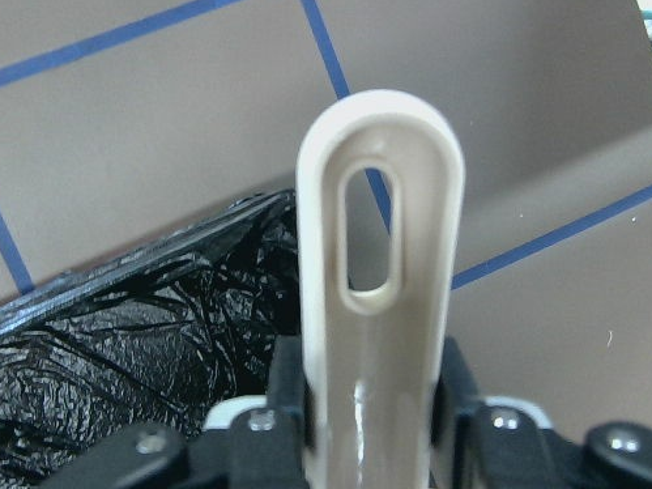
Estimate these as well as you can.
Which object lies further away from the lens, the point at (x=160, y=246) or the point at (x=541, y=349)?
point at (x=541, y=349)
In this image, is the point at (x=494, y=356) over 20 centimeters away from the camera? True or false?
true
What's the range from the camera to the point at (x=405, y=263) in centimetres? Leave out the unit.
13.8
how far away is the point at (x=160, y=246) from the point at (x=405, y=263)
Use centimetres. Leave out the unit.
27.5
